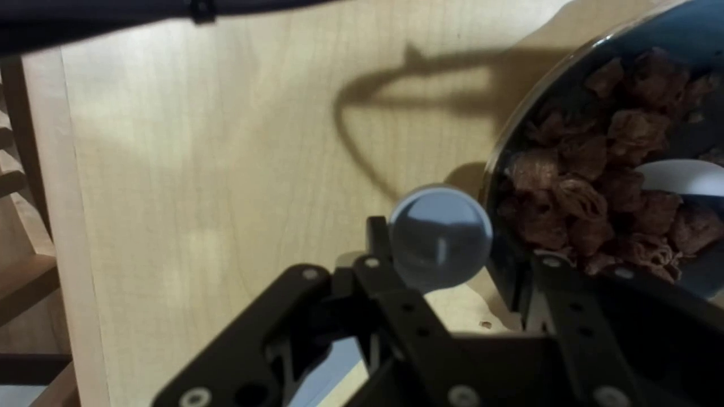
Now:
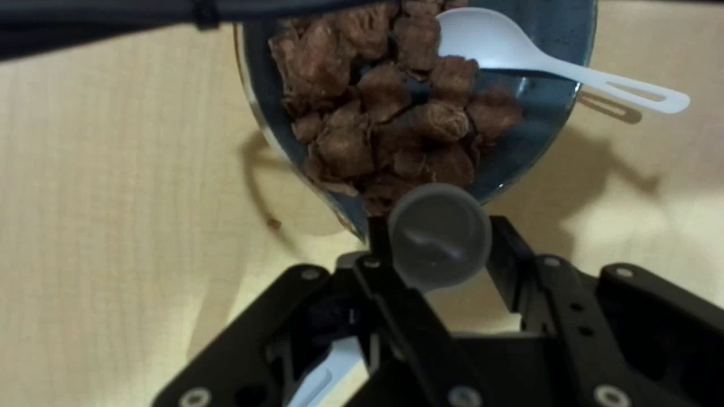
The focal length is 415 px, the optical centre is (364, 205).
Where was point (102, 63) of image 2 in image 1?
hidden
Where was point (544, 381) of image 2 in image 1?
on the gripper
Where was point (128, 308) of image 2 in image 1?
hidden
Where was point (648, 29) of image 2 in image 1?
out of view
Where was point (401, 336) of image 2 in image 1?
on the gripper
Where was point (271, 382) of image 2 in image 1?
on the gripper
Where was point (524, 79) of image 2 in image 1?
out of view
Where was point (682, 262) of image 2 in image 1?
out of view
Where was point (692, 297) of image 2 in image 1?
on the gripper
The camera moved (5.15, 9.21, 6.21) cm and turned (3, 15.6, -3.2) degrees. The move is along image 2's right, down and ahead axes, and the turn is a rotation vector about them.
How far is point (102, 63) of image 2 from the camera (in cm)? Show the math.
In image 1: hidden, so can't triangulate
Depth: about 18.8 cm
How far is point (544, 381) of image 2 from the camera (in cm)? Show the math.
In image 1: it moves with the camera, so can't triangulate
Depth: about 8.4 cm
